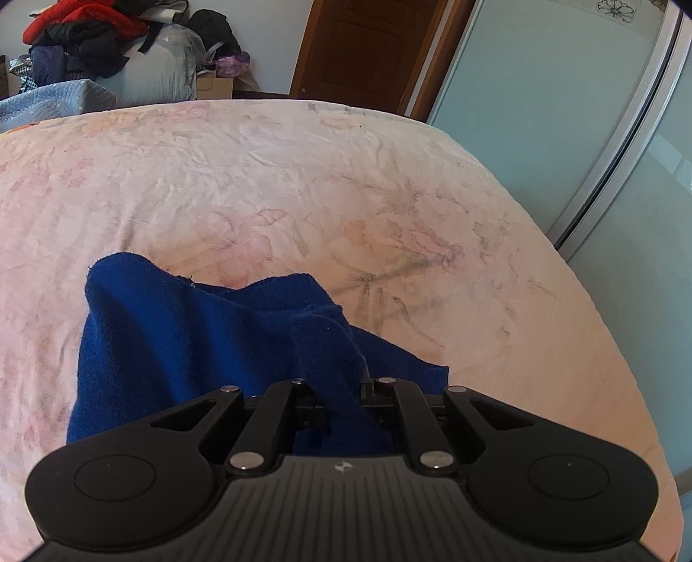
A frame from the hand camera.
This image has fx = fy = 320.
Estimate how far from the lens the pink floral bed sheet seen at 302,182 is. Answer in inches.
13.5
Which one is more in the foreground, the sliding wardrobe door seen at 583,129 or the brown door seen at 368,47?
sliding wardrobe door
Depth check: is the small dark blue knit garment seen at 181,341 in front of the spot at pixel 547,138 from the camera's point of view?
Yes.
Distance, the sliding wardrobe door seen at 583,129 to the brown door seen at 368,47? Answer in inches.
70.8
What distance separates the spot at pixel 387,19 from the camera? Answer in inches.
63.0
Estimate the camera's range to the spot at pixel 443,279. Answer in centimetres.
29.3
